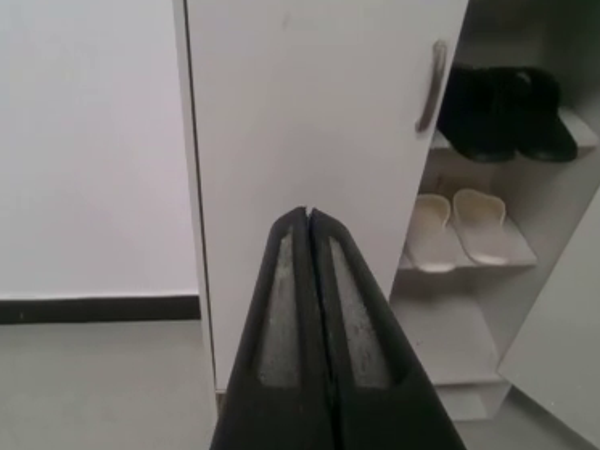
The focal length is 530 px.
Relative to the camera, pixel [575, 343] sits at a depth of 80.8 cm.
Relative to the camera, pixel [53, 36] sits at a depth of 75.4 cm.
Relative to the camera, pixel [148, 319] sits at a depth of 114.7 cm.
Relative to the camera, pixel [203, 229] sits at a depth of 61.1 cm.
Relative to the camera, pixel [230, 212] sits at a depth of 61.5 cm.
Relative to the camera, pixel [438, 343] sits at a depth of 99.9 cm.
